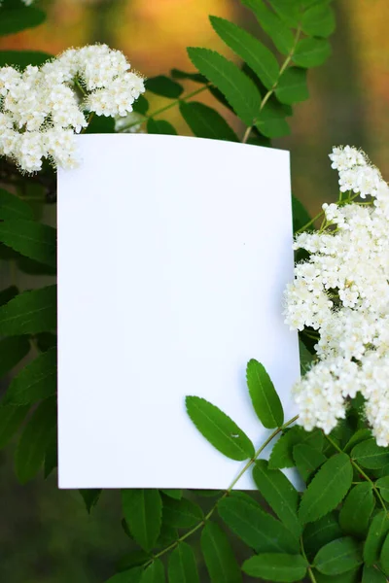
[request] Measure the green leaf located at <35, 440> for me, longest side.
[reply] about 5.5 cm
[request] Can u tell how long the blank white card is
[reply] about 18.5 cm
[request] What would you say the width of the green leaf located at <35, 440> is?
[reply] about 1.7 cm
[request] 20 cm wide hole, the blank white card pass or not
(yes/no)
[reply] yes
